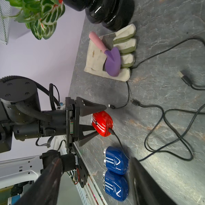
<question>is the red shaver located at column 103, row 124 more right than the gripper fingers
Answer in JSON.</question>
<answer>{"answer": true}</answer>
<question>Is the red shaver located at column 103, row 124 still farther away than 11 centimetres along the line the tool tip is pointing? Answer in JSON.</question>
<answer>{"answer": true}</answer>
